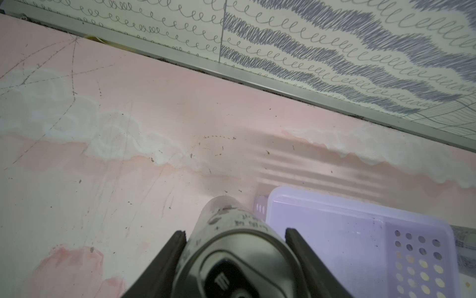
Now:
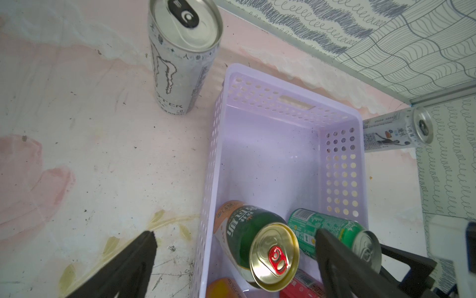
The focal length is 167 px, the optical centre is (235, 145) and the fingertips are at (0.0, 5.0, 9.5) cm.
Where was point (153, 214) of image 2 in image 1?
out of view
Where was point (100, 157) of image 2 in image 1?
[146, 265]
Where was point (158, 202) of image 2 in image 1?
out of view
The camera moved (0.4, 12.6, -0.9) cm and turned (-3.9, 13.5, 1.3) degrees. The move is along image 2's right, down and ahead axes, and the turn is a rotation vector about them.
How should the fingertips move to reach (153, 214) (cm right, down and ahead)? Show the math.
Same point in image 1: out of view, so can't triangulate
Depth ≈ 22.2 cm
Right of the camera ≈ -10.8 cm
Down from the camera ≈ 8.6 cm
Offset = (right, down, depth) - fingertips = (-10.8, 8.6, 22.2) - (0.0, 5.0, 9.5) = (-10.8, 3.6, 12.7) cm
Is that point where the fingertips would close? no
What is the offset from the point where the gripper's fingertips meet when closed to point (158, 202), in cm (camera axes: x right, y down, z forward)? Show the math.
Same point in image 1: out of view, so can't triangulate
Depth ≈ 22.7 cm
Right of the camera ≈ -10.3 cm
Down from the camera ≈ 7.3 cm
Offset = (right, down, depth) - fingertips = (-10.3, 7.3, 22.7) - (0.0, 5.0, 9.5) = (-10.3, 2.3, 13.2) cm
Is that point where the fingertips would close? no
